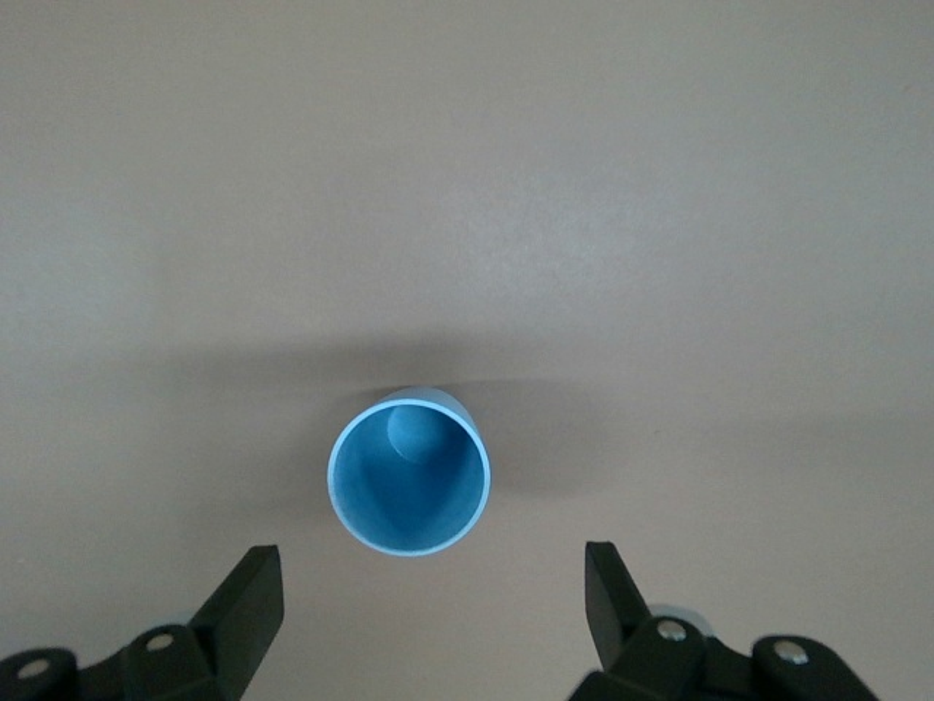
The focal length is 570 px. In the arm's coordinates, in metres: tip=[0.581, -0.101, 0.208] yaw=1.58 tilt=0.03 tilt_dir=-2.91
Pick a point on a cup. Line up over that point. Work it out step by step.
Cup: pixel (410, 463)
Going straight down, the gripper lands at: (453, 419)
Gap right in the image ≈ -0.027 m
Gap up in the image ≈ -0.028 m
Image right, in the arm's axes = (cos(yaw), sin(yaw)) = (cos(1.58), sin(1.58)) = (-0.009, 1.000)
Image up, in the arm's axes = (-sin(yaw), cos(yaw)) = (-1.000, -0.009)
Move = gap right × image right + gap up × image up = -0.027 × (-0.009, 1.000) + (-0.028) × (-1.000, -0.009) = (0.028, -0.027) m
Goal = tip + move = (0.581, -0.101) + (0.028, -0.027) = (0.609, -0.128) m
Length of the move = √(0.028² + (-0.027)²) = 0.039 m
Lined up to begin with (within 0.02 m)? 0.039 ≥ 0.02, so no
